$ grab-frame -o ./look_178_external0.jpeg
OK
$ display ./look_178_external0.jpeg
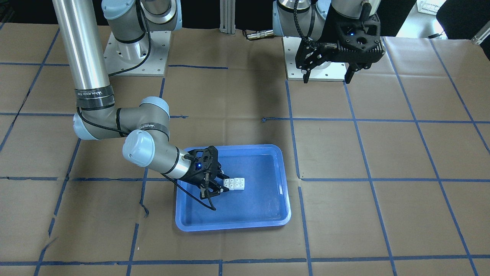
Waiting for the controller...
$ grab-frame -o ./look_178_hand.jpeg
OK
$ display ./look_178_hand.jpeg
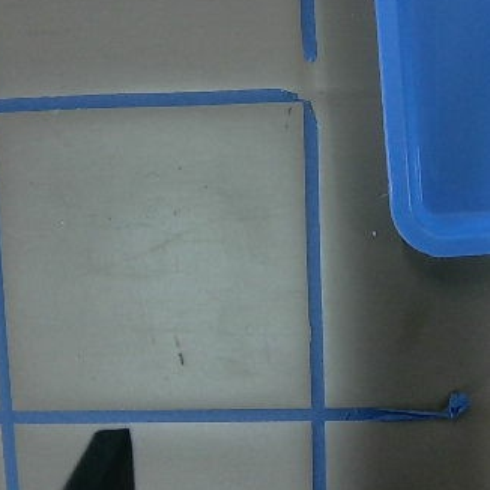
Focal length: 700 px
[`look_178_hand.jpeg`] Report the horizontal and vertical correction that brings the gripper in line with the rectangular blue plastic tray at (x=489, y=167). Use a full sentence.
To face the rectangular blue plastic tray at (x=489, y=167) head-on, the hand should translate 12.3 cm right and 3.1 cm up.
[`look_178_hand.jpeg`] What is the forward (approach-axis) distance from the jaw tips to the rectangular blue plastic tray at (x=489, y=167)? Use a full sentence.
Looking down the gripper's axis, the fingertips are behind the rectangular blue plastic tray at (x=489, y=167) by 34.4 cm.
